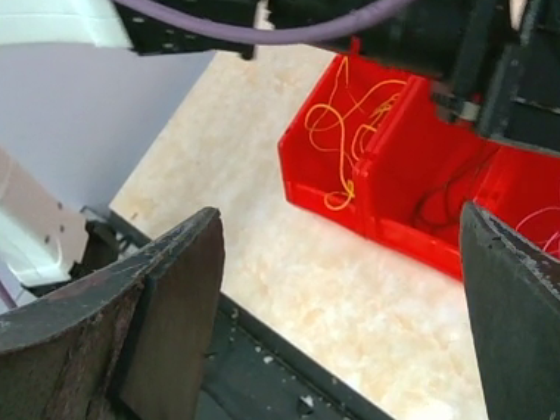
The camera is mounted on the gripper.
How far do the fingertips need to slide left or right to match up with the red tray @ (x=420, y=167)?
2.4 inches to the right

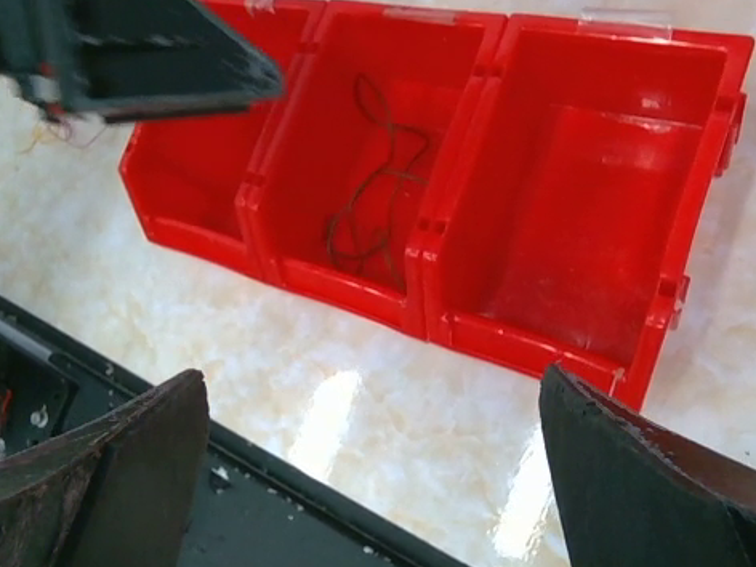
How far do the fingertips need to slide left or right to match up with the red tray @ (x=521, y=237)?
3.3 inches to the right

